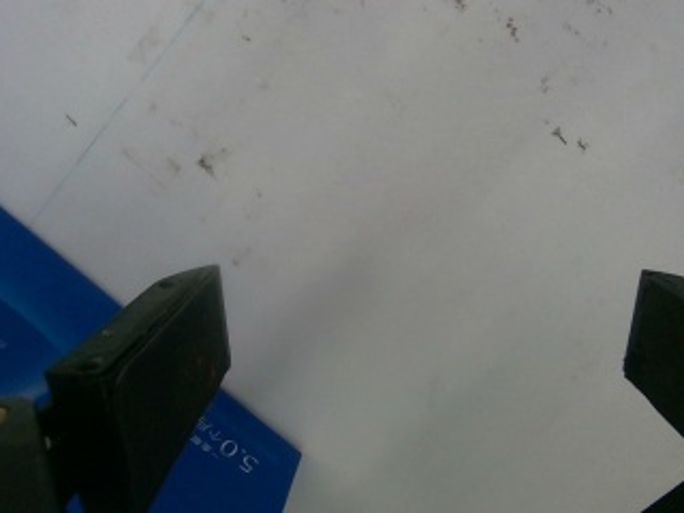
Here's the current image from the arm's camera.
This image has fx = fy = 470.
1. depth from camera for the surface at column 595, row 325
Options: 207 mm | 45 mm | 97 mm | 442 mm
207 mm
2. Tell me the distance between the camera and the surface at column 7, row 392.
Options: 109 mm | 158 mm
158 mm
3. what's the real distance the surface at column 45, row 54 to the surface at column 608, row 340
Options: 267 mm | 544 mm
267 mm
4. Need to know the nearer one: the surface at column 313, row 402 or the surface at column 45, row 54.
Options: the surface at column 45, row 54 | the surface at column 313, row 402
the surface at column 45, row 54
